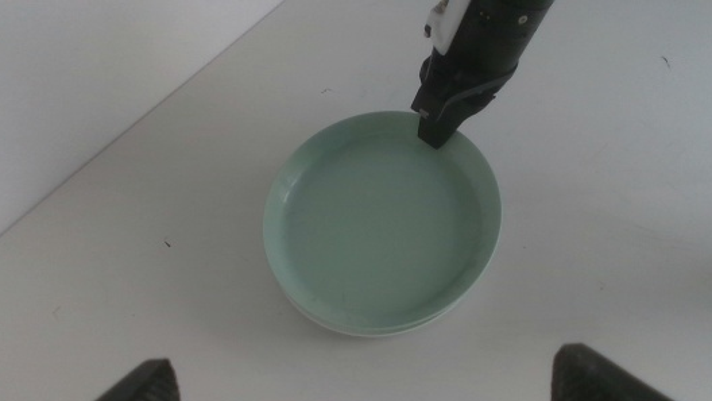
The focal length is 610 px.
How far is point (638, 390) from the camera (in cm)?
9.5
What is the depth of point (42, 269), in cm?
59.1
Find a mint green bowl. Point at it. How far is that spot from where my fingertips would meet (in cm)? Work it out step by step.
Where the fingertips would meet: at (376, 392), depth ~ 11.9 cm
Mint green bowl: at (382, 215), depth ~ 54.6 cm
Forward = object depth - fingertip depth = 54.6 - 11.9 = 42.7 cm
Right of the fingertips ~ 1.9 cm
Down from the fingertips ~ -5.6 cm
Total distance = sqrt(forward**2 + right**2 + down**2) = sqrt(42.7**2 + 1.9**2 + (-5.6)**2) = 43.1 cm
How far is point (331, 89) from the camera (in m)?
0.658
